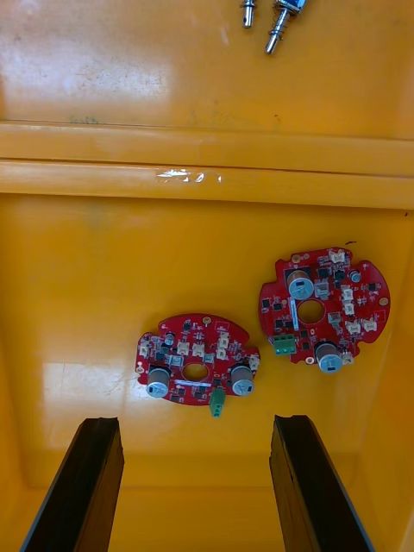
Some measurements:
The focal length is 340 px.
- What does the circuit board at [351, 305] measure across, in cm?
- approximately 9 cm
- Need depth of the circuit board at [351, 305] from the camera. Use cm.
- approximately 23 cm
